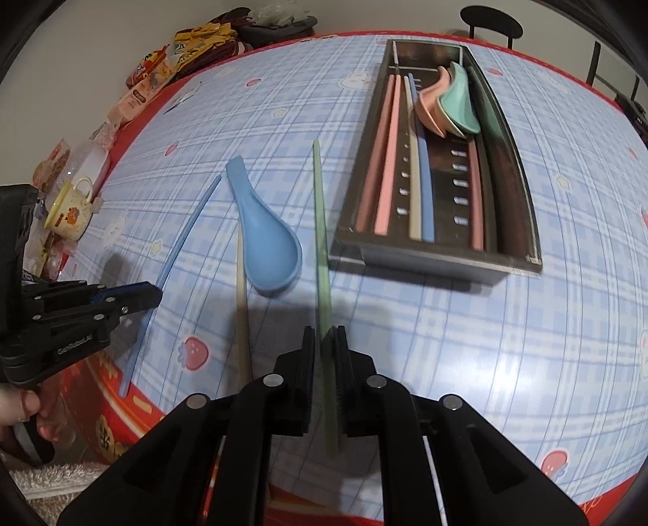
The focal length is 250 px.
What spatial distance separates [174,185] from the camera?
0.764 ft

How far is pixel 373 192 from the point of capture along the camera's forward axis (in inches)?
5.87

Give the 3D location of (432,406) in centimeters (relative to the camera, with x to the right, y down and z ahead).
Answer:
(3.6, 4.5, 6.7)

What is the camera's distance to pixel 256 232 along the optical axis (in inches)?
6.68

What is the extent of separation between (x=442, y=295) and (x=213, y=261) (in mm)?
156

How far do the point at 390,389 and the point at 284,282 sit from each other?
0.09 m

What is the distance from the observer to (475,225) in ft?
0.41

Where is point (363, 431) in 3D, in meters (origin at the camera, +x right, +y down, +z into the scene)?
(0.013, 0.050, 0.064)

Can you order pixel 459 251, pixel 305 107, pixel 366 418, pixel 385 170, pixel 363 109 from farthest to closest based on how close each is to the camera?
pixel 305 107, pixel 363 109, pixel 385 170, pixel 459 251, pixel 366 418

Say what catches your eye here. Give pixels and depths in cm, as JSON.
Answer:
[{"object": "tablecloth", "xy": [527, 344], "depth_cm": 10.0}, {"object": "blue chopstick", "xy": [182, 239], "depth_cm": 19.4}]

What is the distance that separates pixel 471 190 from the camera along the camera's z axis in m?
0.14

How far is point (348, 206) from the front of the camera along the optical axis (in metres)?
0.11

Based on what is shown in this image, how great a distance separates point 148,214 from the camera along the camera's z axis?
0.755 ft

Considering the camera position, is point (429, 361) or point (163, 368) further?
point (163, 368)

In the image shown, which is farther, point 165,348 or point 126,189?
point 126,189

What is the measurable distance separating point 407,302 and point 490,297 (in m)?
0.05

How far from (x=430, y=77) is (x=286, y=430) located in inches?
13.03

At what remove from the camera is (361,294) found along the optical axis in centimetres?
13.8
